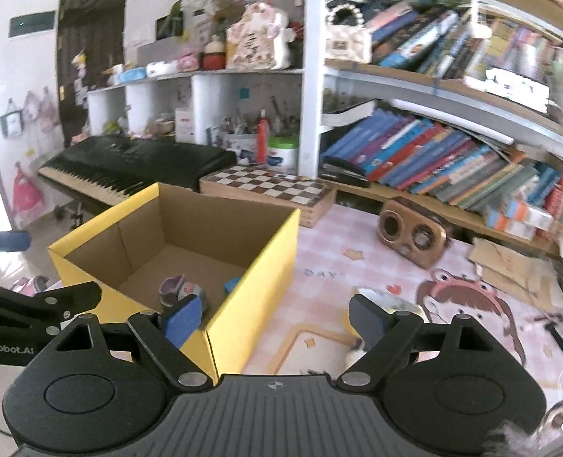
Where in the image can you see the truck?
[182,290]

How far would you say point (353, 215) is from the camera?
595mm

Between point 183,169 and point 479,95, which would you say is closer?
point 479,95

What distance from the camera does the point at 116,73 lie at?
0.91m

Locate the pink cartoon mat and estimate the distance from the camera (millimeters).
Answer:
(358, 267), 435 millimeters

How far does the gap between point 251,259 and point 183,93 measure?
3.241ft

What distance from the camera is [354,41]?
475mm

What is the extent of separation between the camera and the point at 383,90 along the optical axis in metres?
0.67

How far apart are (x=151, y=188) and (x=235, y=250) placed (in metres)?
0.16

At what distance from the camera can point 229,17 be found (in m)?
0.66

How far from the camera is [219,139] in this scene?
896 mm

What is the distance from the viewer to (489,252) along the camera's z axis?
1.550 ft

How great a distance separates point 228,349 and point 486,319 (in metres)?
0.38

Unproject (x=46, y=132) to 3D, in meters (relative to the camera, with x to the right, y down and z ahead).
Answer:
(-1.958, -0.818, 1.601)

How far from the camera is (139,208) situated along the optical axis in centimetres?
37.6

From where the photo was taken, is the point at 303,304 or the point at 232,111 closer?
the point at 303,304

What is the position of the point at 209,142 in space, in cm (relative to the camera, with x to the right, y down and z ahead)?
(-23.9, -28.9, 88.5)

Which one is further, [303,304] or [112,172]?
[112,172]

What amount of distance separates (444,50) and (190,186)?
0.67 m
